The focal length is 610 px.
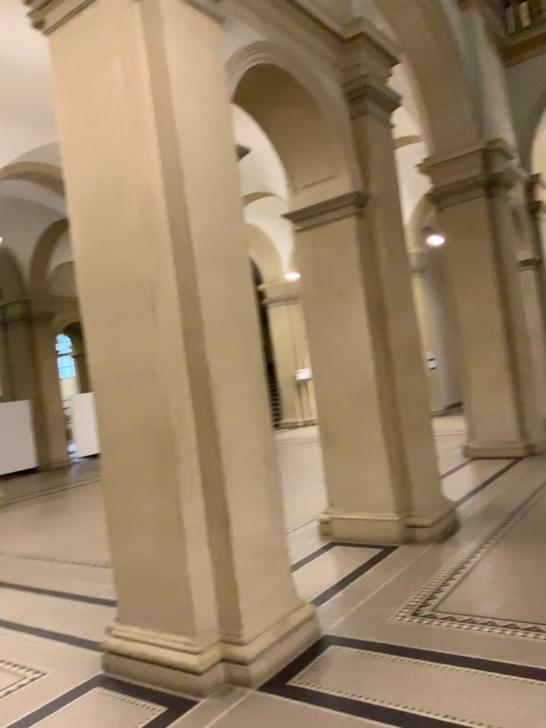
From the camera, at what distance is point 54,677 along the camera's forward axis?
3.61m

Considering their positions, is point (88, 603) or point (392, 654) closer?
point (392, 654)

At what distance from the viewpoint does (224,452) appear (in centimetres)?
344

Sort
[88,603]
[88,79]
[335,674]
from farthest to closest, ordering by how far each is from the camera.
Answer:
[88,603]
[88,79]
[335,674]

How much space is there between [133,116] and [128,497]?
2184 mm

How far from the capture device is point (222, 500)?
3418 mm

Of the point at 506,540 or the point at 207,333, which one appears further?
the point at 506,540

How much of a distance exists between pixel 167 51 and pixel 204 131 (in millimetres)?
469

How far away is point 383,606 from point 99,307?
104 inches

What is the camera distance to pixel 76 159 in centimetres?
369

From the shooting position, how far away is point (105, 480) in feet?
12.0

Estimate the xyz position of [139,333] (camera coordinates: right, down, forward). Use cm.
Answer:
(-77, -17, 345)

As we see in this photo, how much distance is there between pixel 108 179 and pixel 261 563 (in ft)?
7.91

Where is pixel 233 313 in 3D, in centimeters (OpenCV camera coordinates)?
(-24, -29, 357)

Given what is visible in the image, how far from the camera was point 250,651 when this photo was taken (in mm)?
3275

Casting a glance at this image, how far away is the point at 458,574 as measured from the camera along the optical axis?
14.4 ft

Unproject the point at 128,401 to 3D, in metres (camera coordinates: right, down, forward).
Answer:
(-0.85, 0.23, 3.51)

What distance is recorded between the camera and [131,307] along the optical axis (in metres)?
3.45

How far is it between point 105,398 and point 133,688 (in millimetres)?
1629

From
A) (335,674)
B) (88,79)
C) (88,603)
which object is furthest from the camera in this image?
(88,603)

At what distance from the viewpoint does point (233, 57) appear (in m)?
3.84

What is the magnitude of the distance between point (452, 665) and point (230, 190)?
293 cm
